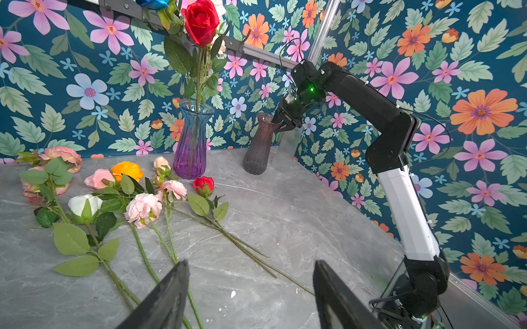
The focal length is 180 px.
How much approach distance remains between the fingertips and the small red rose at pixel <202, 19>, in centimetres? 28.3
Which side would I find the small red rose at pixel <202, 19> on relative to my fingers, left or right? left
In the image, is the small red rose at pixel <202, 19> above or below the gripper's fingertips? above
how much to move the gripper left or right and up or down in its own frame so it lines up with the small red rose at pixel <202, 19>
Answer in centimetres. 7.3 to the left, then 14.9 up
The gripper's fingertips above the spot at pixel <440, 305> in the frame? yes
